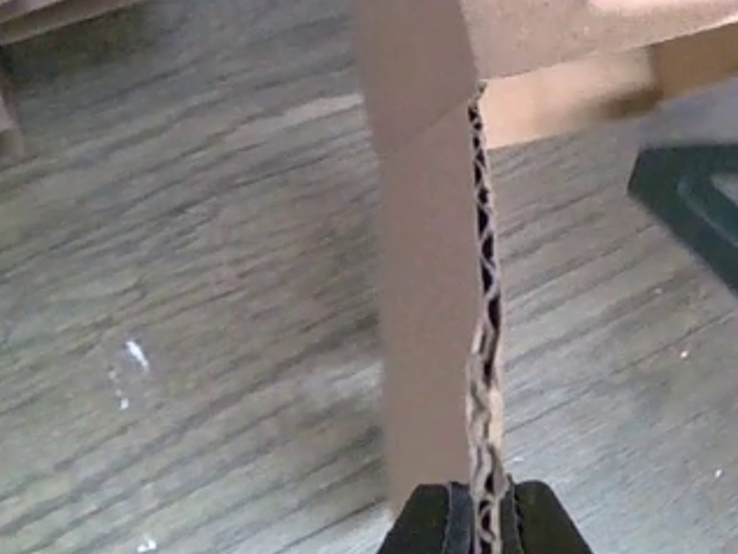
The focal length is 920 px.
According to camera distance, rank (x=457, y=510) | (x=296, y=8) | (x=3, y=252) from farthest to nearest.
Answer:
(x=296, y=8)
(x=3, y=252)
(x=457, y=510)

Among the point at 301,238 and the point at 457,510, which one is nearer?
the point at 457,510

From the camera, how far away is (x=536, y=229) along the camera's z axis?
1.193 feet

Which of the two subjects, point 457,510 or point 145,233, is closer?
point 457,510

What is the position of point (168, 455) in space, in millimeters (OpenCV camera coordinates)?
(-67, 60, 328)

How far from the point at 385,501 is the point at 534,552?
27.1 centimetres

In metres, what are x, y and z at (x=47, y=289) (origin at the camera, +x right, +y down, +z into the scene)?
(-0.109, 0.004, 0.329)

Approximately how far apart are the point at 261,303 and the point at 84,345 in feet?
0.200

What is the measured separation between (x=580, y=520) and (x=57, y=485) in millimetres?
187

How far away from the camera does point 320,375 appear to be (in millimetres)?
341

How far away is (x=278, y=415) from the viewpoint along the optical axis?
0.336 meters

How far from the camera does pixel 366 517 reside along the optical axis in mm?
337

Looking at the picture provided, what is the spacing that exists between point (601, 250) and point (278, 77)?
14.7cm

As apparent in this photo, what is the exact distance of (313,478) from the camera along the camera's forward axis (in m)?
0.335

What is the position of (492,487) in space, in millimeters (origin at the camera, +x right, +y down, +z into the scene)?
(11, 19, 83)

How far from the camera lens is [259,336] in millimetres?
339

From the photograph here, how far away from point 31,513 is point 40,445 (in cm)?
2.1

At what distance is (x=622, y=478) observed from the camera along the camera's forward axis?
355 millimetres

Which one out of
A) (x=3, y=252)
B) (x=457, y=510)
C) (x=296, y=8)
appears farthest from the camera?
(x=296, y=8)

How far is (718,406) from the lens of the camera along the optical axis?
36.7 cm

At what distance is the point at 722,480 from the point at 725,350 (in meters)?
0.053

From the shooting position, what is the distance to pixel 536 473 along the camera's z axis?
1.146ft

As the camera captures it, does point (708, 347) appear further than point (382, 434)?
Yes
